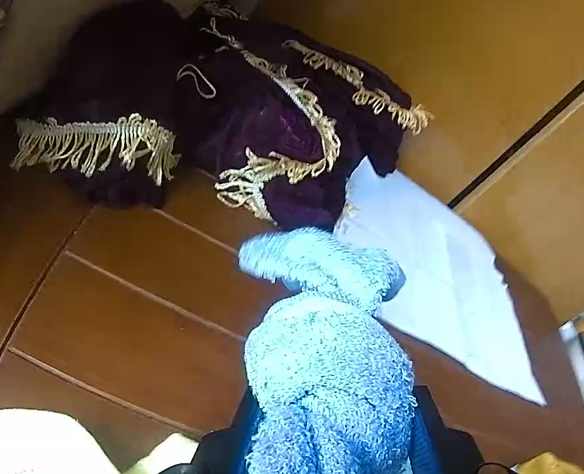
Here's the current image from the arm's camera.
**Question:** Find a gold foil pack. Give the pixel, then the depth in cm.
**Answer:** no gold foil pack visible

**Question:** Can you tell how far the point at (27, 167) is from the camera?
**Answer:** 21.4 centimetres

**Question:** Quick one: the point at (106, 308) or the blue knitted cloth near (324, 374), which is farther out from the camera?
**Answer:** the point at (106, 308)

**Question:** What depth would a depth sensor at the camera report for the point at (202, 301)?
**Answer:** 22.9 centimetres

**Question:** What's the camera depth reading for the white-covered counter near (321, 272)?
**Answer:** can't see any white-covered counter

